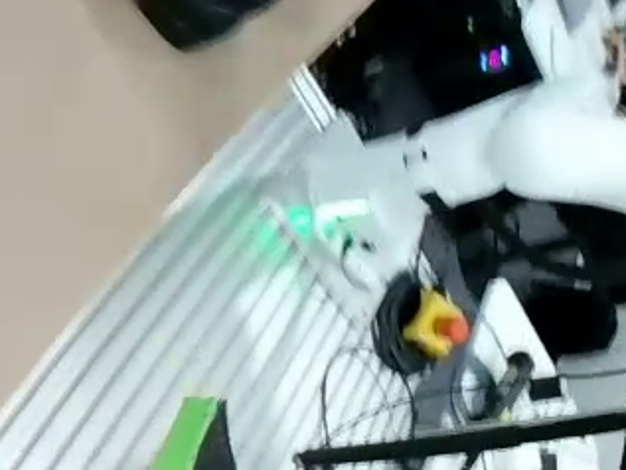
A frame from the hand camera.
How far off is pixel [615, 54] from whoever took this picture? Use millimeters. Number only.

2422

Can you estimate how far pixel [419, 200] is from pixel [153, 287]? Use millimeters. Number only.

364

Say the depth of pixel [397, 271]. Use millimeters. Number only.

1065

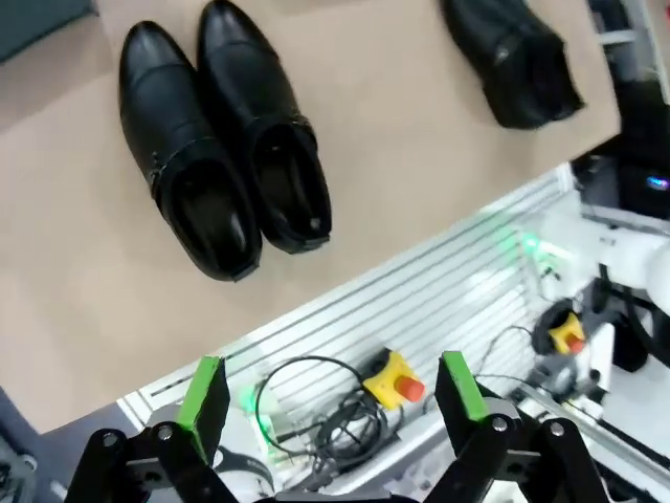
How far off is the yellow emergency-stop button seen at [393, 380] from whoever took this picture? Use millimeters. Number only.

618

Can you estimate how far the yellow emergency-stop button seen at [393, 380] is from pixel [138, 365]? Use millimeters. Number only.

408

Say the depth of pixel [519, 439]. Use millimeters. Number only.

88

